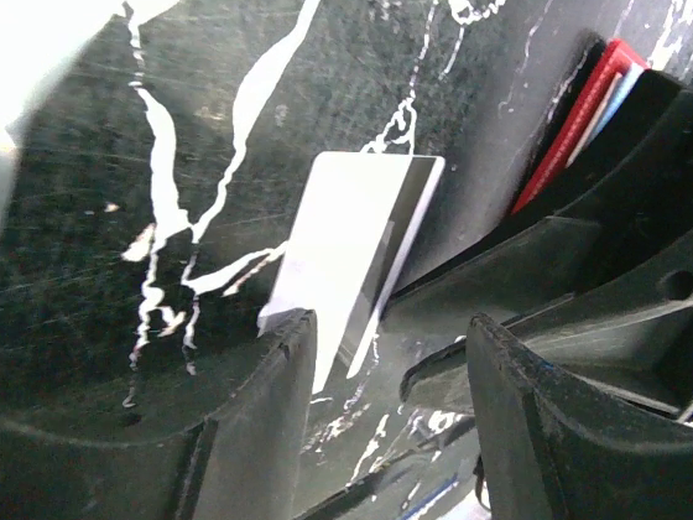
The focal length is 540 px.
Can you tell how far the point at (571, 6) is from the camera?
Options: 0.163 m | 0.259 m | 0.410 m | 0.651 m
0.163 m

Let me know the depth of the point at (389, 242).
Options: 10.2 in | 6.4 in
6.4 in

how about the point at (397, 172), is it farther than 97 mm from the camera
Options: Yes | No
Yes

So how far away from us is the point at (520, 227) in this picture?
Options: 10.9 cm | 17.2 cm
17.2 cm

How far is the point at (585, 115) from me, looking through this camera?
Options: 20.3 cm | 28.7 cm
20.3 cm

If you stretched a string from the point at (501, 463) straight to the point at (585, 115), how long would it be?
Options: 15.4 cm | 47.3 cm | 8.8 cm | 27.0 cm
15.4 cm

